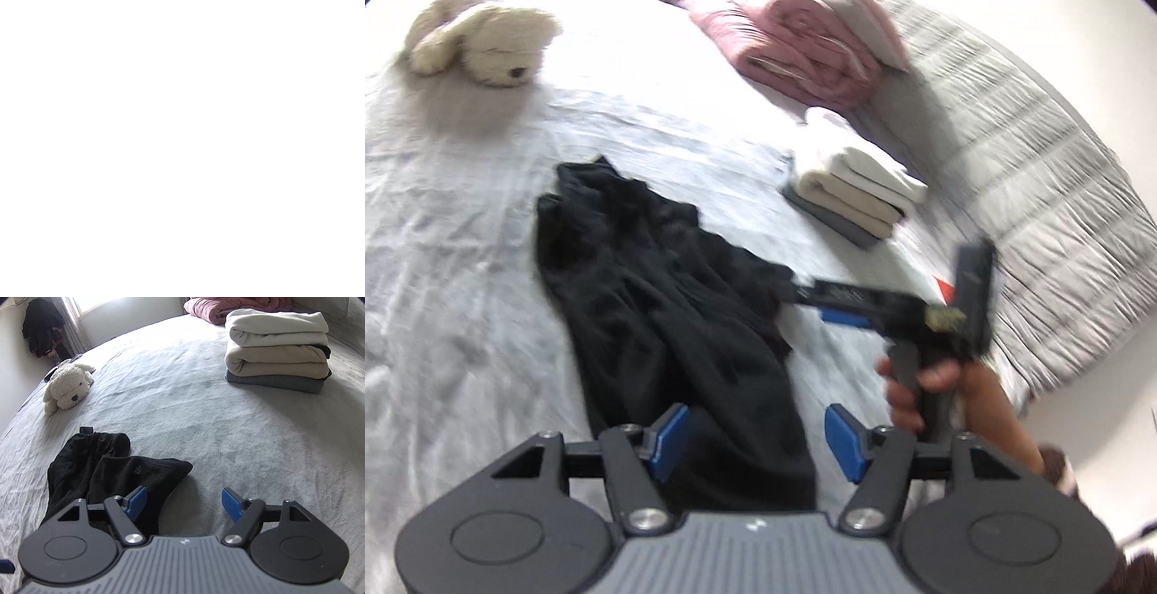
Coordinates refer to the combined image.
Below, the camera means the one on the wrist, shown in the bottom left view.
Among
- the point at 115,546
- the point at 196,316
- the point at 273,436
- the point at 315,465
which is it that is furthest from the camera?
the point at 196,316

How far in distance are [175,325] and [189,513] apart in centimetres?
98.6

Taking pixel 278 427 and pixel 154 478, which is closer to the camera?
pixel 154 478

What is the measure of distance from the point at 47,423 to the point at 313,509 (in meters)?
0.650

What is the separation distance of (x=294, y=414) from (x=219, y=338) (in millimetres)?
410

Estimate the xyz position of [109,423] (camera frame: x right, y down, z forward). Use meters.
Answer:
(-0.143, -0.048, 0.303)

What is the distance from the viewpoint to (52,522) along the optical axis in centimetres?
5.6

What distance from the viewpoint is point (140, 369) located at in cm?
43.7

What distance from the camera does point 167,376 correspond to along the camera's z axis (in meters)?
0.361

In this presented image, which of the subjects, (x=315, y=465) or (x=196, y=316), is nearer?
(x=315, y=465)

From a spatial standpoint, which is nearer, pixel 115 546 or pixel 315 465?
pixel 115 546

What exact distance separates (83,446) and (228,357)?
27.0cm

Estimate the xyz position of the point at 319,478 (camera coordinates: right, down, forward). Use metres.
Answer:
(0.155, 0.034, 0.145)

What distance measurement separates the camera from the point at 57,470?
201mm

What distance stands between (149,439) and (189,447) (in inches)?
2.52

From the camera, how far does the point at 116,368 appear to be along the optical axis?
1.680ft

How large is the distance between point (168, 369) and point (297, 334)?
0.306 meters

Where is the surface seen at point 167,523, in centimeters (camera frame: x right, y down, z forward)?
(-1.6, 7.6, 16.0)

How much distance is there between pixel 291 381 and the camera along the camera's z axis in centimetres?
23.6

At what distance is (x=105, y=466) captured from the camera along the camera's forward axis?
174 millimetres

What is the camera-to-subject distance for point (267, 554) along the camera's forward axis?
46 mm

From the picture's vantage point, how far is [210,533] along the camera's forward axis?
0.147 metres

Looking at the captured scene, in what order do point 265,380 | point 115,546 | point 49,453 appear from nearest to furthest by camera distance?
point 115,546 → point 265,380 → point 49,453
